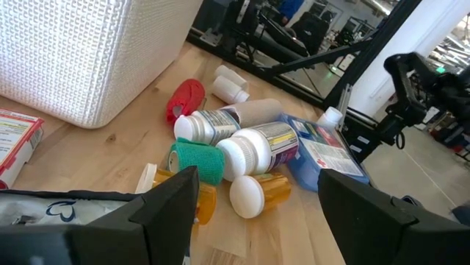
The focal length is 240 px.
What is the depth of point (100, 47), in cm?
19.2
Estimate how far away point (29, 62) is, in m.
0.203
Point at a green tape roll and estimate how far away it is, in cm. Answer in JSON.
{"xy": [189, 153], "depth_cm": 22.8}
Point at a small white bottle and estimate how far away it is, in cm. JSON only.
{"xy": [260, 147], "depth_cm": 26.5}
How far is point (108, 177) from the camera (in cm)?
20.4
